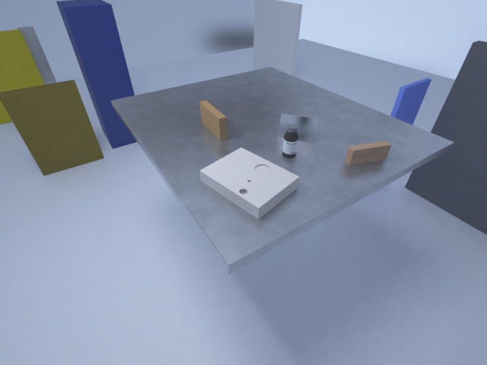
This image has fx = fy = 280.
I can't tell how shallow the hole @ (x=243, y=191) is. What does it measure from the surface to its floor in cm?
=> 1.2
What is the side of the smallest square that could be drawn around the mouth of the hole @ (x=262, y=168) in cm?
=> 4.4
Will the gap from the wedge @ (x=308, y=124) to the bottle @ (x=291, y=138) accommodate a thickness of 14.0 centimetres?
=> No.
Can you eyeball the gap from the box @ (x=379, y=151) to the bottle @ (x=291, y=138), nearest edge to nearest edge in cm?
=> 15.1
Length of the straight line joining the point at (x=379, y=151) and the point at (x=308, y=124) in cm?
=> 23.4
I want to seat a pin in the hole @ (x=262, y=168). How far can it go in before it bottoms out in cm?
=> 0.5
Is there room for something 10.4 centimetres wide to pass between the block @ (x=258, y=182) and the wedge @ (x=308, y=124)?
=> Yes.
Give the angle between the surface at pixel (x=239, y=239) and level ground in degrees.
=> 0
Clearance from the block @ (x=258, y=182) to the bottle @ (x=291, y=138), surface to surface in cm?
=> 9.5
